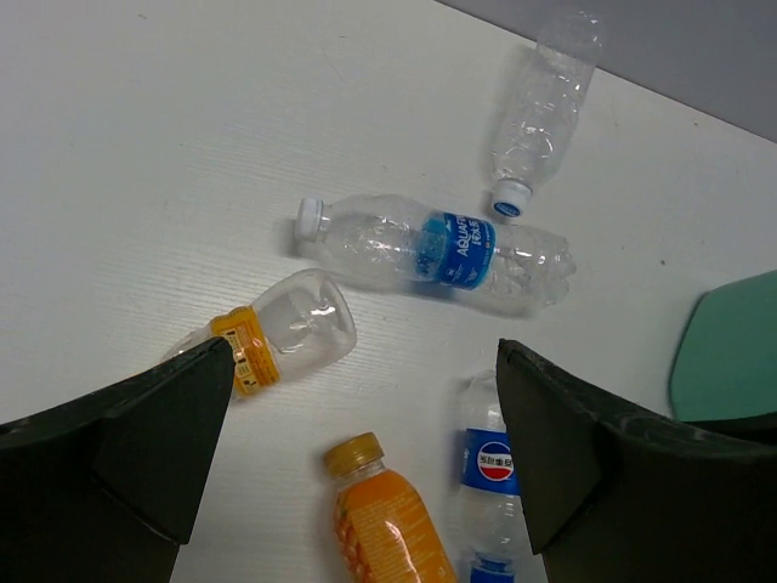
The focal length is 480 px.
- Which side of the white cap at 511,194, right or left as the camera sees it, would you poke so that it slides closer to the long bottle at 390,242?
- right
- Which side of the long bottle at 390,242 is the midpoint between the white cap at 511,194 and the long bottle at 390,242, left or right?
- right
